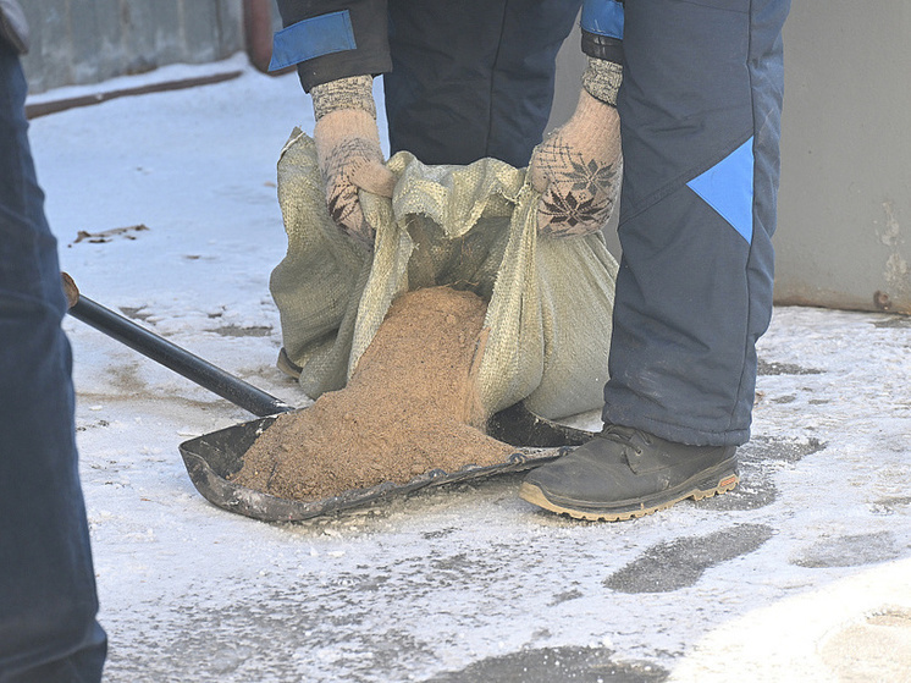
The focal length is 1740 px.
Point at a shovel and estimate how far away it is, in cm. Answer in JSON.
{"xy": [268, 408], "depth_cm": 249.1}
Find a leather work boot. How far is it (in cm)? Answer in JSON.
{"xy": [629, 477], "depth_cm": 223.3}
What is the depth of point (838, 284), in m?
3.224
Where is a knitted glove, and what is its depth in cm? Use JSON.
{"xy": [581, 159], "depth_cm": 235.5}
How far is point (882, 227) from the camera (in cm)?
315.1
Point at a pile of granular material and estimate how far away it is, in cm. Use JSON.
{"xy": [388, 409], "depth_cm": 233.2}
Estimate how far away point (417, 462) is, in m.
2.260
